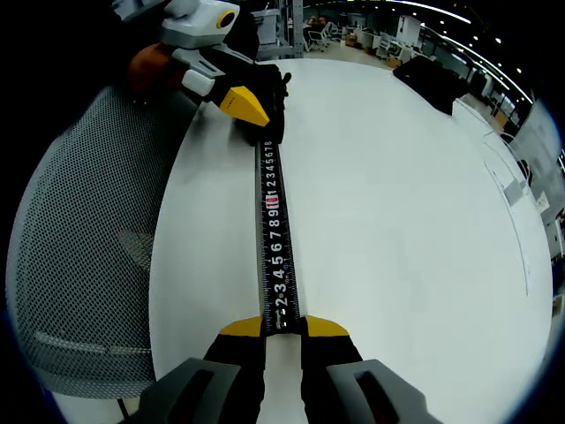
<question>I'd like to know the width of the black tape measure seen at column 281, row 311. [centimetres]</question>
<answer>2.2 centimetres</answer>
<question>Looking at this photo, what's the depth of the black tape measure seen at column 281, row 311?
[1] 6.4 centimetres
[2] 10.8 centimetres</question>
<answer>2</answer>
